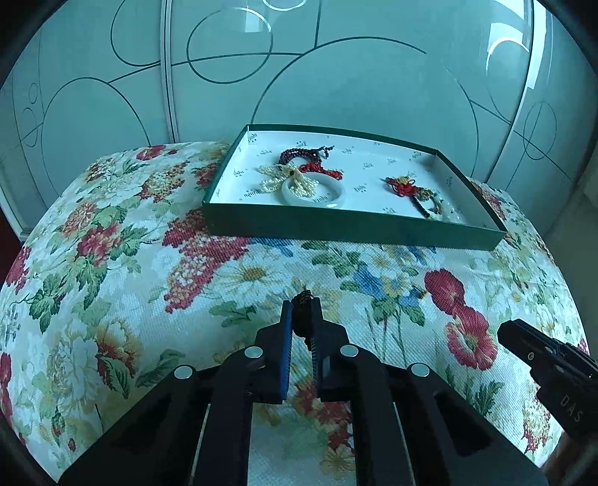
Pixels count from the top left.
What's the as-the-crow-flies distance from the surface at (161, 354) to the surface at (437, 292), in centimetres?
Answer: ~22.1 cm
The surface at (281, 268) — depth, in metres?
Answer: ~0.178 m
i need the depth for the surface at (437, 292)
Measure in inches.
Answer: ~6.8 in
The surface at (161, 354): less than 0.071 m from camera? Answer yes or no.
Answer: No
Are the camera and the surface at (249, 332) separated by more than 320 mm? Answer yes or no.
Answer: No
